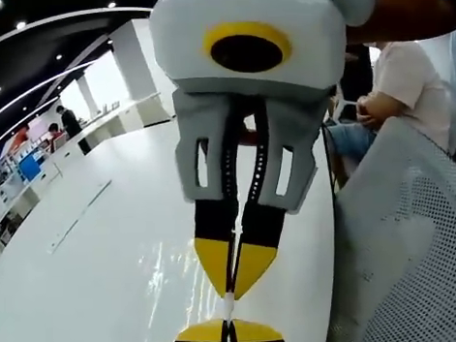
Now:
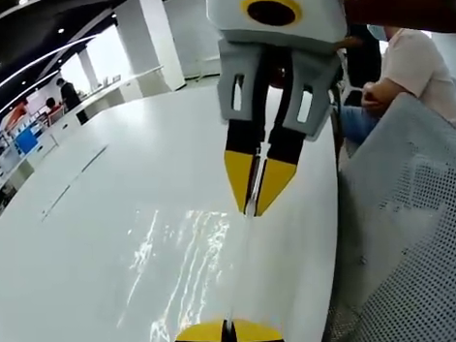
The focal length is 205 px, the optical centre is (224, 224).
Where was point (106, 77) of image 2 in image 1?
[106, 104]
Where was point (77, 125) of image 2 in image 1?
[80, 155]
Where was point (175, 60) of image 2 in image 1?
[172, 86]
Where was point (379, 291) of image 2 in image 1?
[380, 305]
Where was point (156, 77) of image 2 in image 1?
[154, 103]
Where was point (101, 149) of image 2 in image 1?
[106, 183]
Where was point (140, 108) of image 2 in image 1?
[141, 140]
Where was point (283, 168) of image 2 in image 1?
moved
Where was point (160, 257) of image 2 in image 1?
[171, 283]
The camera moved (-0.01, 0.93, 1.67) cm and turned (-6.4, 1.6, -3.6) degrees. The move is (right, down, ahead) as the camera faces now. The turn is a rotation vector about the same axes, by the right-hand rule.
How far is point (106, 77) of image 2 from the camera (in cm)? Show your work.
Same point in image 1: (106, 104)
Lens distortion: too large to triangulate
Estimated depth ≈ 359.2 cm
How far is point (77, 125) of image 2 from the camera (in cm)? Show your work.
Same point in image 1: (80, 155)
Lens distortion: too large to triangulate
Estimated depth ≈ 178.0 cm
